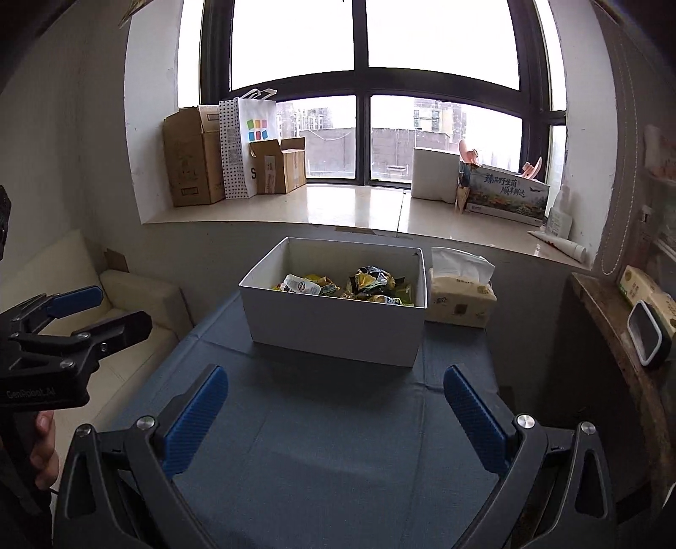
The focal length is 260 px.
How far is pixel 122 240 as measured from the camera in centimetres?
86.4

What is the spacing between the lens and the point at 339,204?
75.5 cm

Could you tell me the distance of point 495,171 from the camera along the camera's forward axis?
0.639 m

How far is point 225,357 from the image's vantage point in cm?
42.2

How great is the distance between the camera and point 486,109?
72.4cm

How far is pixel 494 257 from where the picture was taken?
508 mm

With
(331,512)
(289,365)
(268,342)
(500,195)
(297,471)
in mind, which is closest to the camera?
(331,512)

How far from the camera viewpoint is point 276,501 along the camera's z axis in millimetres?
226

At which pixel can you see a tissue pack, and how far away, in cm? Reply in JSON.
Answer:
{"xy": [460, 296], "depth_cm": 44.2}

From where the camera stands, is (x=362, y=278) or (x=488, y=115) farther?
(x=488, y=115)

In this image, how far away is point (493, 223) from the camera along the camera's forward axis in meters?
0.655

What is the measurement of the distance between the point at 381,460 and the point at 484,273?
0.373 meters

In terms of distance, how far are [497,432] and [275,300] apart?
0.357m

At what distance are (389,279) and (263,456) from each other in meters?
0.349

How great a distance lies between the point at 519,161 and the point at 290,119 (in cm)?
102.9

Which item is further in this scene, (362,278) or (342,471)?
(362,278)

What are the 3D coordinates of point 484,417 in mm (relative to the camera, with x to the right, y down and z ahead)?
(53, 43, 71)

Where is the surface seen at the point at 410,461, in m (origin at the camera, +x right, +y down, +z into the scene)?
(0.097, 0.213, 0.267)
